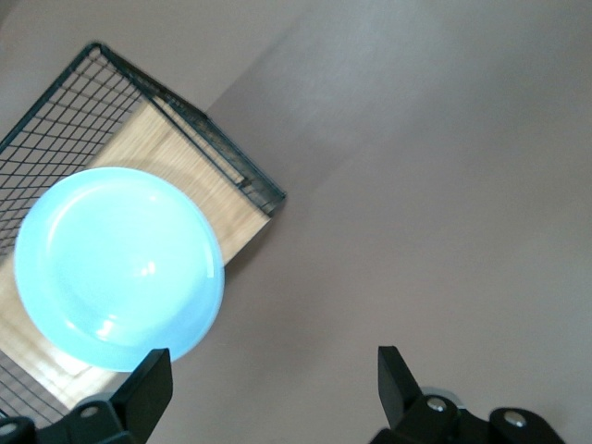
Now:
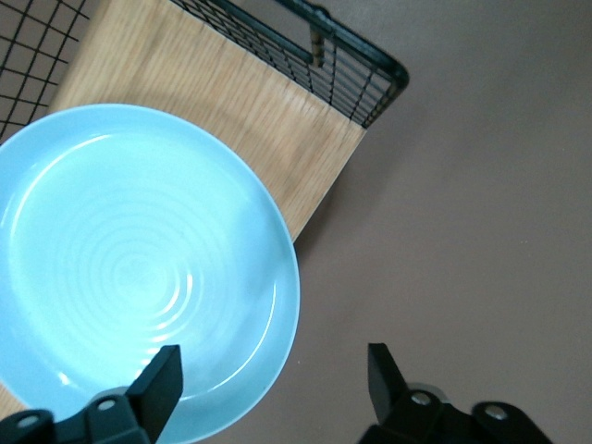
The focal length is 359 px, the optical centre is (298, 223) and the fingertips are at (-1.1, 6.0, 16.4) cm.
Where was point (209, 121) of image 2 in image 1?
[189, 187]
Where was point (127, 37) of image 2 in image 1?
[151, 128]
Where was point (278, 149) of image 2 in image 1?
[226, 210]
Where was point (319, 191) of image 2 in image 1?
[245, 238]
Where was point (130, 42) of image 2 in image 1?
[153, 131]
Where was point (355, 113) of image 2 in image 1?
[264, 208]
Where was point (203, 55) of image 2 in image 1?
[193, 149]
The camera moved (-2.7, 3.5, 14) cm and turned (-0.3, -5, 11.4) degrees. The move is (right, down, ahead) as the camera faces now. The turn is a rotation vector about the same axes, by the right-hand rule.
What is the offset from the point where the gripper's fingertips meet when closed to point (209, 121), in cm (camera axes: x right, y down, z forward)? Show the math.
Match in image 1: (189, 187)
Lens distortion: small
Without the rotation = (189, 187) rotated by (0.3, 5, -11.4) degrees = (217, 205)
Shift in y = 205 - 121 = 84 px
Pixels from centre = 205 - 223 = -18 px
Depth = (focal length · move down - pixels from centre · move ahead) / shift = (359 · 3.5 - (-18) · 14) / 84 = (1256.5 - (-252)) / 84 = 1508.5 / 84 = 18.0 cm
Right of the camera = (x - centre x) · depth / focal length = (209 - 298) · 18.0 / 359 = -4.5 cm
Down from the camera = (y - centre y) · depth / focal length = (121 - 223) · 18.0 / 359 = -5.1 cm
From the fingertips = (right, down, depth) - fingertips = (-4.5, -5.1, 18.0) - (-1.1, 6.0, 16.4) = (-3.4, -11.1, 1.6) cm
Would the fingertips close on that exact spot? no
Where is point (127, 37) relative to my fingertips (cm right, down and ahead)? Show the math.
Match in image 1: (151, 128)
Lens distortion: small
Without the rotation = (151, 128) rotated by (0.3, 5, -11.4) degrees = (171, 156)
Shift in y = 156 - 37 = 119 px
Pixels from centre = 156 - 223 = -67 px
Depth = (focal length · move down - pixels from centre · move ahead) / shift = (359 · 3.5 - (-67) · 14) / 119 = (1256.5 - (-938)) / 119 = 2194.5 / 119 = 18.4 cm
Right of the camera = (x - centre x) · depth / focal length = (127 - 298) · 18.4 / 359 = -8.8 cm
Down from the camera = (y - centre y) · depth / focal length = (37 - 223) · 18.4 / 359 = -9.5 cm
From the fingertips = (right, down, depth) - fingertips = (-8.8, -9.5, 18.4) - (-1.1, 6.0, 16.4) = (-7.7, -15.5, 2.0) cm
Would the fingertips close on that exact spot? no
